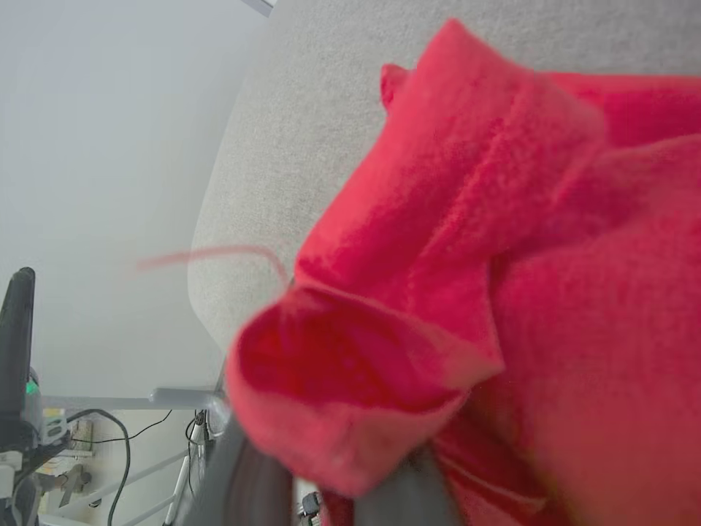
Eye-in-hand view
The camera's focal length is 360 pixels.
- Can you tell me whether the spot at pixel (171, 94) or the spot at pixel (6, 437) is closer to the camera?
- Of the spot at pixel (6, 437) and the spot at pixel (171, 94), the one nearer the lens is the spot at pixel (6, 437).
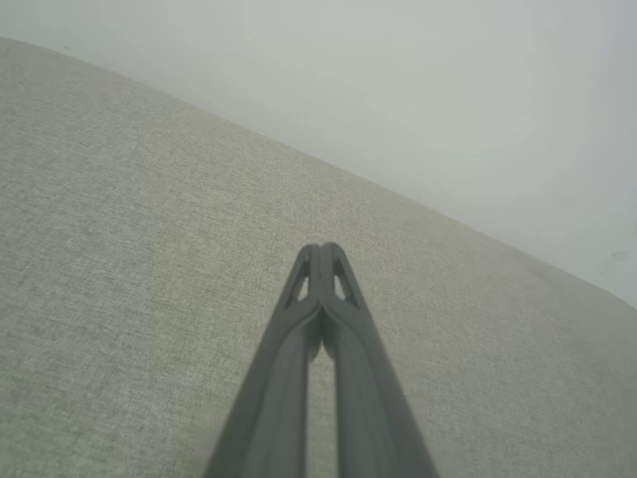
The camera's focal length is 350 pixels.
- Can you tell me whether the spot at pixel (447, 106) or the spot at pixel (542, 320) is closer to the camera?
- Of the spot at pixel (542, 320) and the spot at pixel (447, 106), the one nearer the lens is the spot at pixel (542, 320).
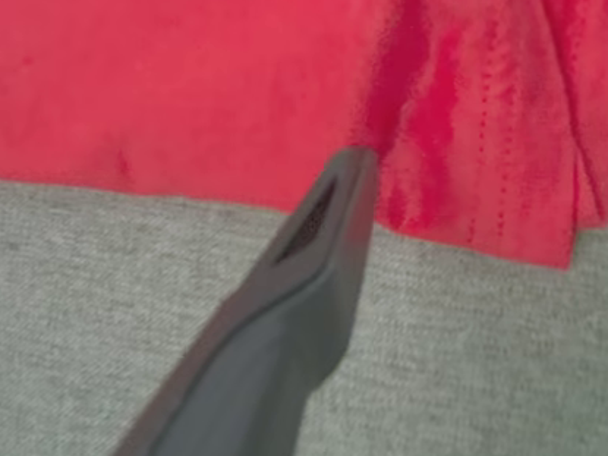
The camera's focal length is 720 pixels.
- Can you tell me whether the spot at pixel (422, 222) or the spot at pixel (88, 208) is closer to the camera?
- Of the spot at pixel (88, 208) and the spot at pixel (422, 222), the one nearer the lens is the spot at pixel (422, 222).
